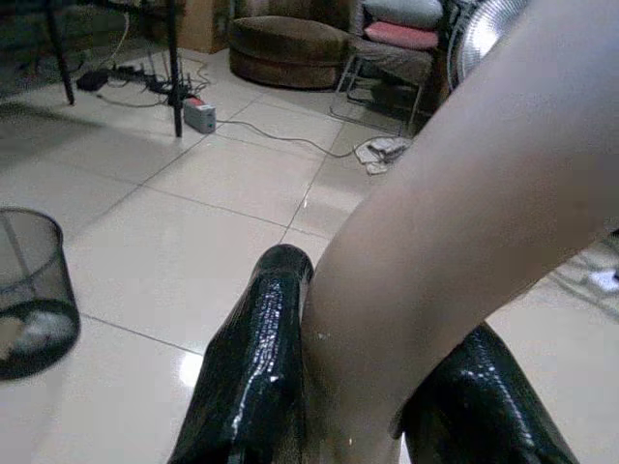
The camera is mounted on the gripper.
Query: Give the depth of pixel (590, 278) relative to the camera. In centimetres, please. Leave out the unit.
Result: 111.1
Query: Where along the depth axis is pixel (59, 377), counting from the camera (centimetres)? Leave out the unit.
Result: 71.9
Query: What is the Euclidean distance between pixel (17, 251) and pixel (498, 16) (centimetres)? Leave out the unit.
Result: 120.0
